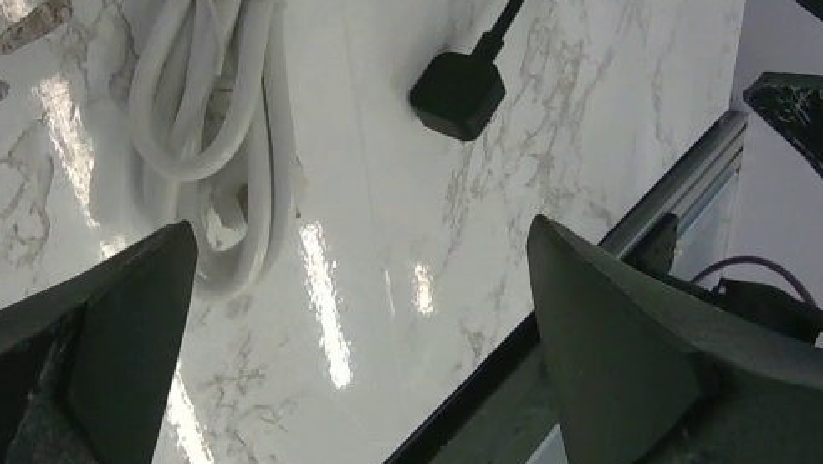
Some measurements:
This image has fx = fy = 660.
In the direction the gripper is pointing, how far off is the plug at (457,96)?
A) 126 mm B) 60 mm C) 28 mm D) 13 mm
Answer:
A
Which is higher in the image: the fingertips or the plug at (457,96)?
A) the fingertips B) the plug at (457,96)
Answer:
B
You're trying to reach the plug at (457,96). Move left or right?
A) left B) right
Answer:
B
